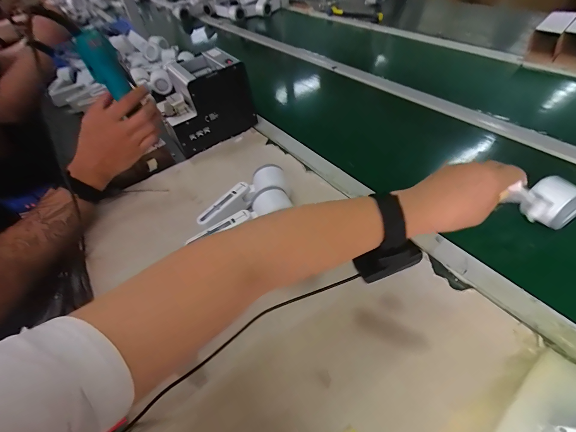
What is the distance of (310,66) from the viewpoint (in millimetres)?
1600

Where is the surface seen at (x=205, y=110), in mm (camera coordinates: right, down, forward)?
(-162, -207, 570)

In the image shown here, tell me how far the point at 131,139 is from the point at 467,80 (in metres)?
1.60

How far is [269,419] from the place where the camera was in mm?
296

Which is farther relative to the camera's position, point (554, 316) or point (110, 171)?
point (110, 171)

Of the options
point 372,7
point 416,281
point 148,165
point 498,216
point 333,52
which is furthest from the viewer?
point 333,52

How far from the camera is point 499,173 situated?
0.29 meters

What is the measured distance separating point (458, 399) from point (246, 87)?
1.966 ft

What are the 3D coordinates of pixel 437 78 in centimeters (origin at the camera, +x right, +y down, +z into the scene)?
(75.7, -69.8, 147.3)

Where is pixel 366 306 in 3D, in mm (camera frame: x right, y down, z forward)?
(99, 115, 368)

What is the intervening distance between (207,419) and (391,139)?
49.97 inches

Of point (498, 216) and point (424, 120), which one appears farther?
point (424, 120)

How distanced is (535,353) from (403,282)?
0.474 ft

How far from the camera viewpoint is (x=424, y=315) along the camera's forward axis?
35.2 cm

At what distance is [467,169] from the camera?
11.47 inches

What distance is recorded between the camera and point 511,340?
317mm

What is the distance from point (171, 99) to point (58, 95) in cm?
39.0

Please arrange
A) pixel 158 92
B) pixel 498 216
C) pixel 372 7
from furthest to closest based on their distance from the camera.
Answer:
pixel 372 7 → pixel 158 92 → pixel 498 216

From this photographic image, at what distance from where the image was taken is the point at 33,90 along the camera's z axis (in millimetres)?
715

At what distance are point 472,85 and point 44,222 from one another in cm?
173.7

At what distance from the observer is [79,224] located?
45.3 centimetres

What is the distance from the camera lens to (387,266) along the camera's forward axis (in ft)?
1.02

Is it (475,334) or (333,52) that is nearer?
(475,334)
